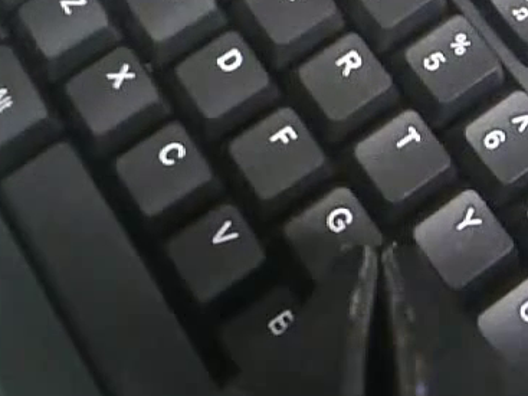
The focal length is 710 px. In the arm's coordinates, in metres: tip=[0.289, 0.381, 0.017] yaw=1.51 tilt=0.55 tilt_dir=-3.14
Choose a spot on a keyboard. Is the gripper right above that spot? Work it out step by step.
Keyboard: at (220, 52)
Spot straight below the gripper: (379, 331)
Offset right in the picture ≈ -0.032 m
Offset up in the picture ≈ 0.052 m
Picture right, in the arm's axes = (cos(yaw), sin(yaw)) = (cos(1.51), sin(1.51)) = (0.061, 0.998)
Picture up, in the arm's axes = (-sin(yaw), cos(yaw)) = (-0.998, 0.061)
Move = offset right × picture right + offset up × picture up = -0.032 × (0.061, 0.998) + 0.052 × (-0.998, 0.061) = (-0.054, -0.029) m
New position = tip + move = (0.289, 0.381) + (-0.054, -0.029) = (0.235, 0.352) m
Distance to move = √((-0.054)² + (-0.029)²) = 0.061 m
Lined up (within 0.02 m)? 0.061 ≥ 0.02, so no
